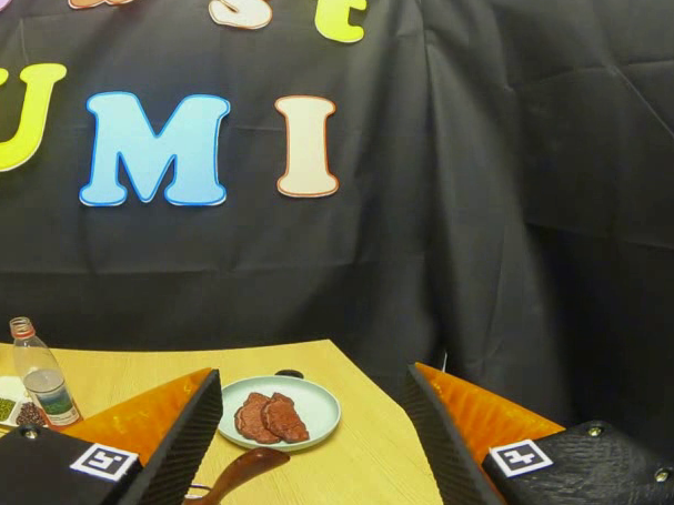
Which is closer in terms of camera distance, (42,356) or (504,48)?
(42,356)

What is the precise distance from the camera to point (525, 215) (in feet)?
2.459

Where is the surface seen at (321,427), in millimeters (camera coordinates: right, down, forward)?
(-16, 280, 446)

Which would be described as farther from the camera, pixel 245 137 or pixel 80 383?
pixel 245 137

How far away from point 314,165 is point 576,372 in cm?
85.6

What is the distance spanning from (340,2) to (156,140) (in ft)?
2.445

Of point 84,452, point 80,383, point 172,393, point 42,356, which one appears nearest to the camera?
point 84,452

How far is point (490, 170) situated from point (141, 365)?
0.913 m

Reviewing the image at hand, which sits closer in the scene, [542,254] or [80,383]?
[80,383]

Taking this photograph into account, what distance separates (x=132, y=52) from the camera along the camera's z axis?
2.087ft

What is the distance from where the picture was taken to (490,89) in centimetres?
78.3

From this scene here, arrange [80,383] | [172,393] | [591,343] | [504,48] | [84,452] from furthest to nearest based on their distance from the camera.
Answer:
[504,48] > [591,343] > [80,383] > [172,393] > [84,452]

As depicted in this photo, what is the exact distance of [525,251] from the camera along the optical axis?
75.9 cm

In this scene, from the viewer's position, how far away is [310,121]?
835mm

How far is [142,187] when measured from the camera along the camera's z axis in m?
0.696

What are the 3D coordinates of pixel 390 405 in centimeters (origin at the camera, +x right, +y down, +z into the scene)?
(8.8, 27.6, 51.6)

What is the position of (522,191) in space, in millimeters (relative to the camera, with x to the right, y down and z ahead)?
(440, -152, 752)

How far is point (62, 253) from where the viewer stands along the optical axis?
63.0 centimetres

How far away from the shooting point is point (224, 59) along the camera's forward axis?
73.9 cm

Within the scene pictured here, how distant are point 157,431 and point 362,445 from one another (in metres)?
0.416

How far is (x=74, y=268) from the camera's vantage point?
2.119ft

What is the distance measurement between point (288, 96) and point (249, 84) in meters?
0.104

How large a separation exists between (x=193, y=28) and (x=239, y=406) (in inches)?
38.13
